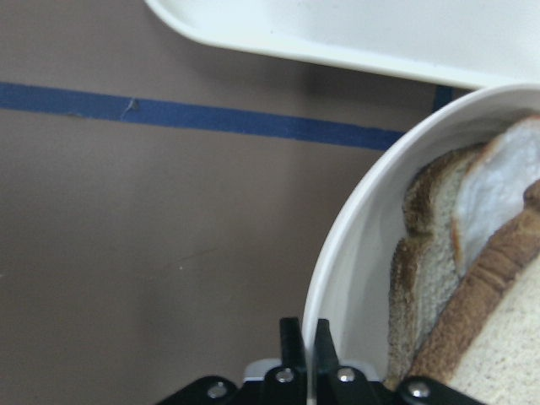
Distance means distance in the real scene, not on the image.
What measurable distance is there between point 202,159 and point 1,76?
0.079 meters

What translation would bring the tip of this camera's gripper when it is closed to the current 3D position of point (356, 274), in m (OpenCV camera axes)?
(0.024, -0.027, 0.007)

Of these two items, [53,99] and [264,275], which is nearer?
[53,99]

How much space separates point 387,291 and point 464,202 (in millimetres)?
50

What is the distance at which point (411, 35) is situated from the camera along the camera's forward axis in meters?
0.171

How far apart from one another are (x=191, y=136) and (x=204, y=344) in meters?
0.097

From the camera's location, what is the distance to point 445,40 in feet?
0.574

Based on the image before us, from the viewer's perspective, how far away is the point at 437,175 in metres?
0.166

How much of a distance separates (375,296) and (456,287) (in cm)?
3.3

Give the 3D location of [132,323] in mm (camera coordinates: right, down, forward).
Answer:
(-62, 53, 175)

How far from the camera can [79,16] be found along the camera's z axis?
0.145 metres

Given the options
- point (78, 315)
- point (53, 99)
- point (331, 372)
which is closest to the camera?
point (331, 372)

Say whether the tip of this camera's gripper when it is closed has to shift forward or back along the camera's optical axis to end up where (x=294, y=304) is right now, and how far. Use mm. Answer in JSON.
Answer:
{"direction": "forward", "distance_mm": 29}

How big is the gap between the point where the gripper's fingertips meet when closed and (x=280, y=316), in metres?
0.030

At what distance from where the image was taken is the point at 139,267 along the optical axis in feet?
0.559

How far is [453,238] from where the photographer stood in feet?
0.537

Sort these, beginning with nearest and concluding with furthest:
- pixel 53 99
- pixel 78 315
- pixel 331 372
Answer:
1. pixel 331 372
2. pixel 53 99
3. pixel 78 315

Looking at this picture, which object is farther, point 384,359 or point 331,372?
point 384,359

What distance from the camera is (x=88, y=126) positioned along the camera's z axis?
154 mm

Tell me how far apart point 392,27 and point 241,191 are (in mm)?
96

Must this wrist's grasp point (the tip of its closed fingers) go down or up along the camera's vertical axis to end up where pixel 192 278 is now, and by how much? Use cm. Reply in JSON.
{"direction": "up", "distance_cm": 2.4}

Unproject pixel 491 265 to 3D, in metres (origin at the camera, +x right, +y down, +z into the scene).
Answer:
(0.087, 0.024, 0.155)

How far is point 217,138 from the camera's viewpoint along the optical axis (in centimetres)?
16.5

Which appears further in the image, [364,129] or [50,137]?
[364,129]

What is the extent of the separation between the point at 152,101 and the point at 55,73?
36mm

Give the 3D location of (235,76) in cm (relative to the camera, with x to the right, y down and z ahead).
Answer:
(-1.5, -5.3, 16.1)

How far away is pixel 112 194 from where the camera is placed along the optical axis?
0.161 m
